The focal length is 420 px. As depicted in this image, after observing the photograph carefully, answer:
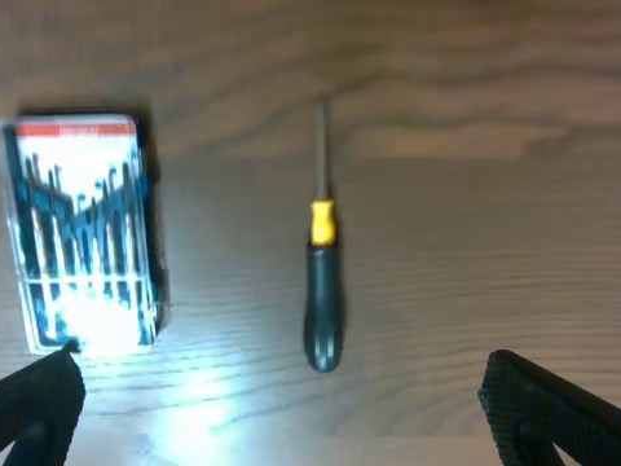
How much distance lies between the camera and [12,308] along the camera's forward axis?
0.24 metres

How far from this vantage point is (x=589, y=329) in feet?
0.89

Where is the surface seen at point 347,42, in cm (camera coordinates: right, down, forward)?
(1.8, -9.7, 21.5)

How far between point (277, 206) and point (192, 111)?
68 millimetres

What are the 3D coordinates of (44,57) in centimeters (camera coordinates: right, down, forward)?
(-13.7, -9.1, 20.4)

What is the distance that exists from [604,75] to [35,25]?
0.30 metres

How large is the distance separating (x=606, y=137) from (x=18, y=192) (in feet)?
1.06

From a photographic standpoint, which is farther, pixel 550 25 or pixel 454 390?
pixel 454 390

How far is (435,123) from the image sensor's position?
9.05 inches

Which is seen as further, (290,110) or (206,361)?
(206,361)

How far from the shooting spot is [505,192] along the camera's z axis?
0.24m

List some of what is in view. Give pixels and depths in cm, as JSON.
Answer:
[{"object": "yellow-and-black screwdriver", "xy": [320, 285], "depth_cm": 23.5}]

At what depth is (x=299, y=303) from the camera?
0.25m

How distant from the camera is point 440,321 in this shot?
261 mm

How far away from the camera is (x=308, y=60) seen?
0.22 m

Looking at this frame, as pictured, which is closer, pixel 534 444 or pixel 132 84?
pixel 534 444

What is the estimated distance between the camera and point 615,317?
0.884 ft

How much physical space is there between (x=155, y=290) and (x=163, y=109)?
0.335 feet
